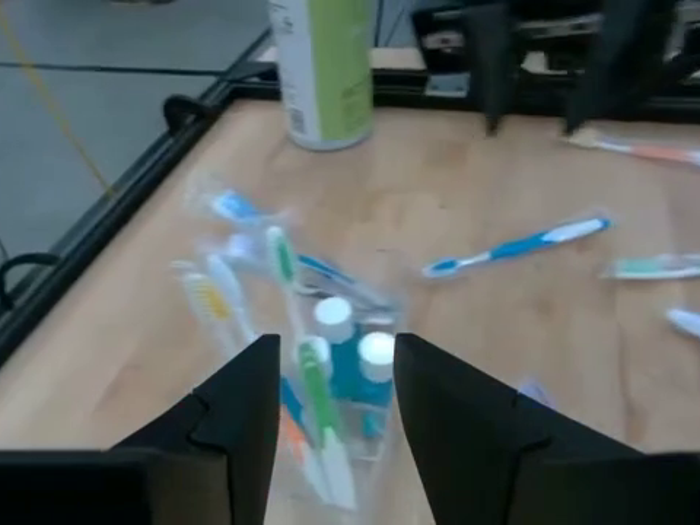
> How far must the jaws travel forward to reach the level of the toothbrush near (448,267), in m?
About 0.298 m along the axis.
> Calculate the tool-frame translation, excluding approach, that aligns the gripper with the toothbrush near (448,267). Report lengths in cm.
Go 12.8 cm to the right and 8.8 cm down.
